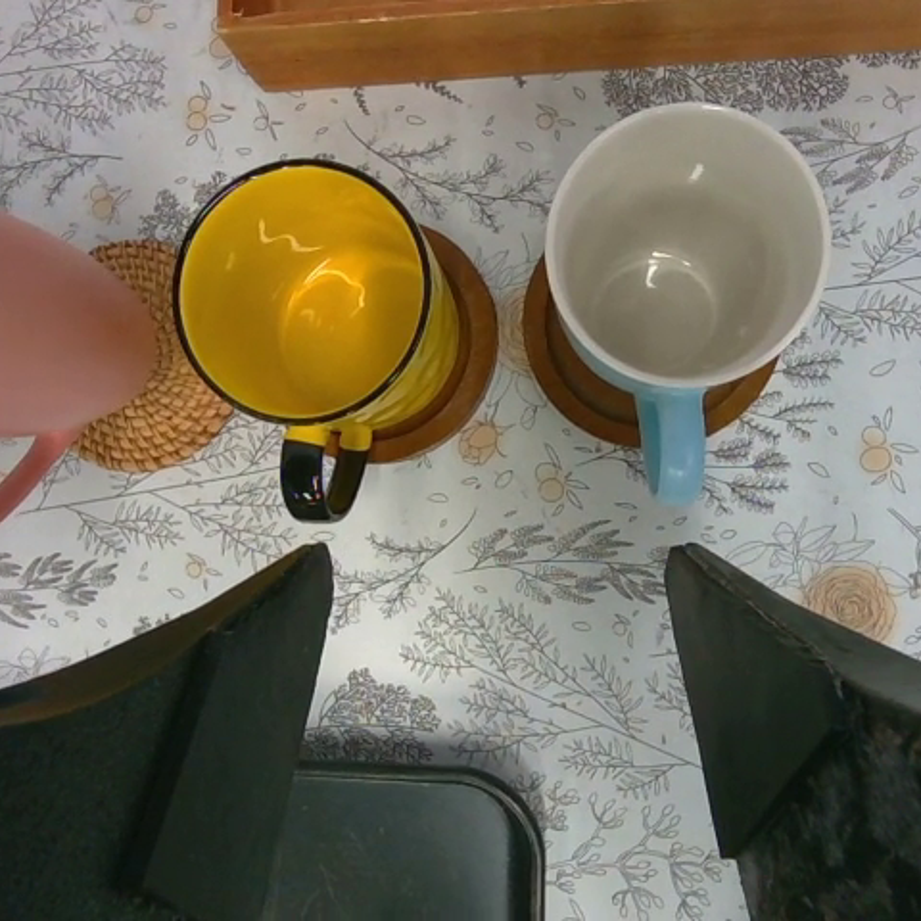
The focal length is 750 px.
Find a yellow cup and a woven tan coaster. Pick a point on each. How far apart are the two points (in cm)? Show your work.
Yellow cup: pixel (309, 290), depth ~ 32.5 cm
Woven tan coaster: pixel (148, 411), depth ~ 34.3 cm
Offset across the image ~ 9.4 cm
Depth offset = 34.3 - 32.5 = 1.8 cm
Straight-line distance = sqrt(offset across the image**2 + depth offset**2) = sqrt(9.4**2 + 1.8**2) = 9.6 cm
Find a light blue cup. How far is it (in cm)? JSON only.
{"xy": [687, 252], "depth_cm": 30.3}
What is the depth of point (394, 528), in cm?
33.8
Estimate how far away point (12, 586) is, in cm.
35.6
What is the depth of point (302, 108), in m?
0.343
